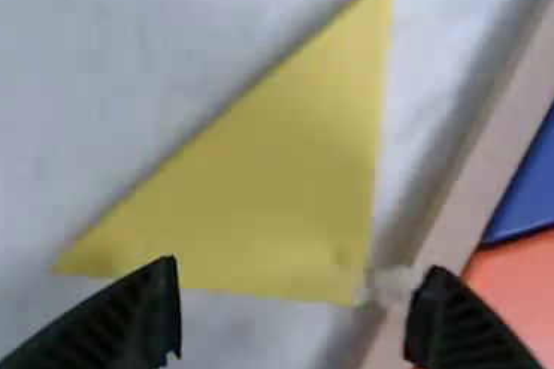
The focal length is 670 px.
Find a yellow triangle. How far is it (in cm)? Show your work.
Location: (262, 205)
Opposite edges: (220, 118), (361, 283)
Size in pixels = sqrt((361 - 220)**2 + (283 - 118)**2) = 217 px
True size ~ 4.7 cm
Distance from the camera = focal length * true size / size in pixels = 670 * 4.7 / 217 = 14.5 cm
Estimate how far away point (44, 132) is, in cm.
15.0
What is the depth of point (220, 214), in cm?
14.8
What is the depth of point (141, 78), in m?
0.144
